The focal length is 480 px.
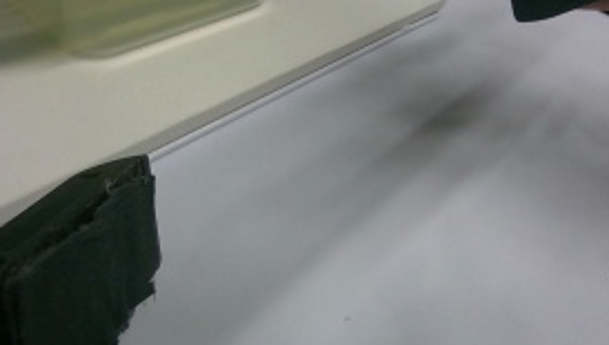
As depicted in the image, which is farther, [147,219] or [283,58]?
[283,58]

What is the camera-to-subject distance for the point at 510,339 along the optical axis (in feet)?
0.612

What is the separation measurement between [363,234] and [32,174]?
0.132 metres

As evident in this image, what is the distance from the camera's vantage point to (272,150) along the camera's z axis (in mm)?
239

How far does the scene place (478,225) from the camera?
0.226 meters

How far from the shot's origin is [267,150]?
0.238 metres

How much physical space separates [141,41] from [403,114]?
147 millimetres

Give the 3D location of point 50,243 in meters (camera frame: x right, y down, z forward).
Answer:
(-0.032, 0.009, 0.064)

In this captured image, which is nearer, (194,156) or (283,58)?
(194,156)

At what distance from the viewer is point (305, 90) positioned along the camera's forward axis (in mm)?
278

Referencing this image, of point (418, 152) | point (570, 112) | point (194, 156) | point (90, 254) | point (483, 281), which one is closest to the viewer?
point (90, 254)

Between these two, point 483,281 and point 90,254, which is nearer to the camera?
point 90,254

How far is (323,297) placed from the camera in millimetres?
187

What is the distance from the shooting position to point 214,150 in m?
0.232

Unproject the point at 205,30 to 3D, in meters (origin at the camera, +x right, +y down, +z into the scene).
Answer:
(-0.055, -0.081, 0.275)

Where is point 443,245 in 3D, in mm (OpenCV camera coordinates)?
(63, 33, 215)

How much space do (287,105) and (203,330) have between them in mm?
134

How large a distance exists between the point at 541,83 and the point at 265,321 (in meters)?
0.270

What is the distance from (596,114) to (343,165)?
20.4 cm

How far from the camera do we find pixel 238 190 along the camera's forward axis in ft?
0.713

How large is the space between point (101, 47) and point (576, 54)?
35.5 cm

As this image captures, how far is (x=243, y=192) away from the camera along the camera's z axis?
0.217 m

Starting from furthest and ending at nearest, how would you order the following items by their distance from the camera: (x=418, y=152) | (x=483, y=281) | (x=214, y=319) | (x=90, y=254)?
(x=418, y=152)
(x=483, y=281)
(x=214, y=319)
(x=90, y=254)
